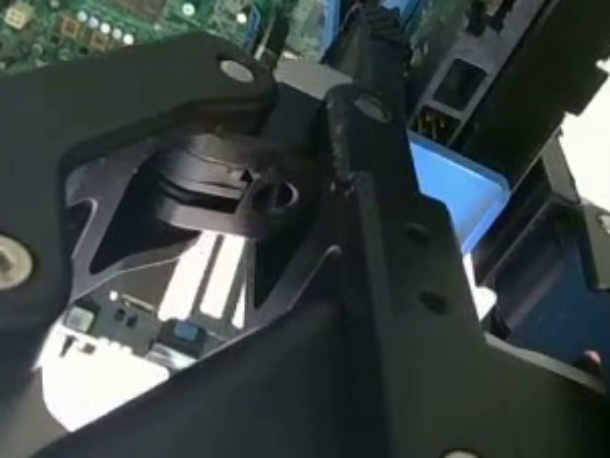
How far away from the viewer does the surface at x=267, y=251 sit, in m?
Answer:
roughly 0.117 m
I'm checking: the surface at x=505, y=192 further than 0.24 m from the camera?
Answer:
no
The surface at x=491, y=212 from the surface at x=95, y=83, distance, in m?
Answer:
roughly 0.065 m
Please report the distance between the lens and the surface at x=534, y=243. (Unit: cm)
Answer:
roughly 12.8 cm
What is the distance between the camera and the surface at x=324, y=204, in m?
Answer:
roughly 0.104 m
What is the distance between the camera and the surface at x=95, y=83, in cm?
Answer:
roughly 9.3 cm
